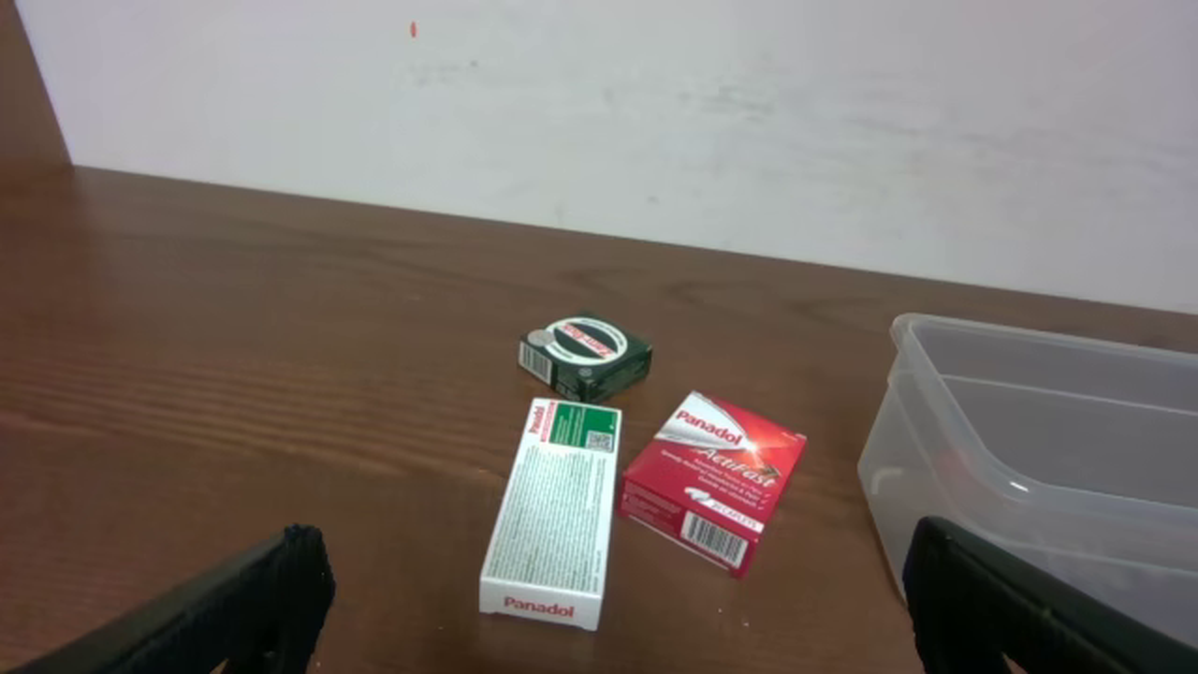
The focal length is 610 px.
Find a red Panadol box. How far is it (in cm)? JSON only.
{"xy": [712, 480], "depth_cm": 29.9}
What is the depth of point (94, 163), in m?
0.60
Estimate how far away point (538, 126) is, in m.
0.55
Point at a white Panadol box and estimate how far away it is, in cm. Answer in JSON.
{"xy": [556, 510], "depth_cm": 27.7}
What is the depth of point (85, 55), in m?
0.54
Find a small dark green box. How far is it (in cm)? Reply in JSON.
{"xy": [590, 351], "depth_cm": 38.7}
